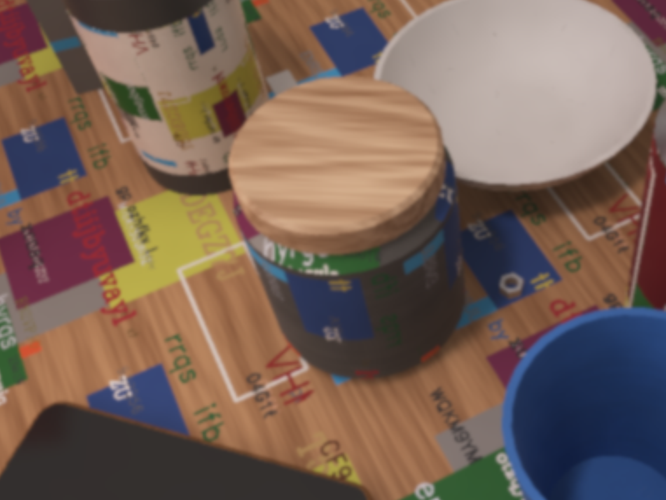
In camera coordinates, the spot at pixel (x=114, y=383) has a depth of forty-one centimetres.
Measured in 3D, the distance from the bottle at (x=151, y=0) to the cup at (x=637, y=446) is twenty-six centimetres.
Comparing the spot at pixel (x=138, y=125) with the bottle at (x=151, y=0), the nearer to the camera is the bottle at (x=151, y=0).
